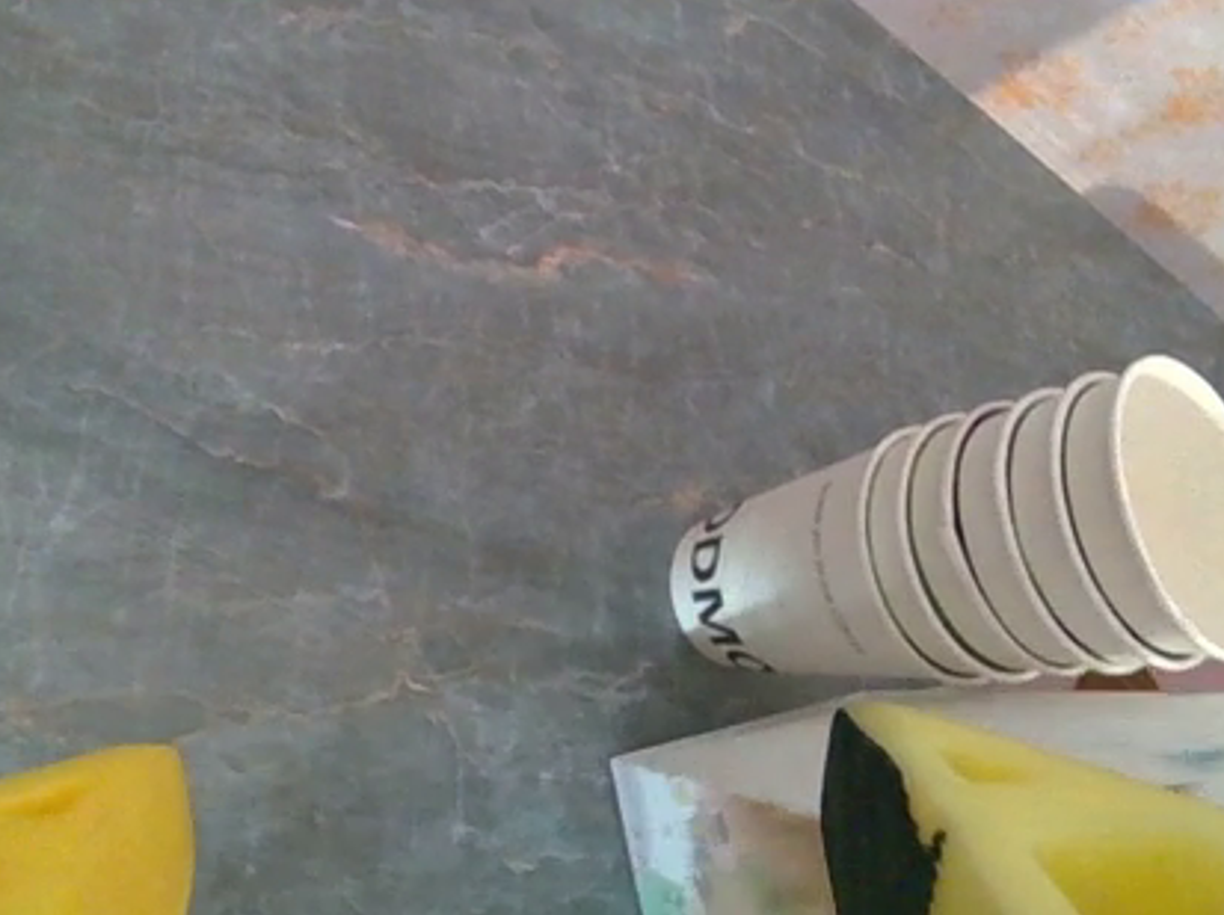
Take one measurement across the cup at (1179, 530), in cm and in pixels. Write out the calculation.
Real span ≈ 8.2 cm
Endpoints: (1126, 370), (1222, 659)
Span in the image = √((1222 - 1126)² + (659 - 370)²) = 305 px
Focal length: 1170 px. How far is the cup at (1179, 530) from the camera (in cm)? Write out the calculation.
Distance = focal length × real span / span in the image = 1170 × 8.2 / 305 = 31.5 cm
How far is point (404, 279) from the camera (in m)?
0.444
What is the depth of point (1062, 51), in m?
0.665
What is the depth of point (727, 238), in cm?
55.0
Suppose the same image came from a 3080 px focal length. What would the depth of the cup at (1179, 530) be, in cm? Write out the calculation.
Distance = focal length × real span / span in the image = 3080 × 8.2 / 305 = 82.8 cm
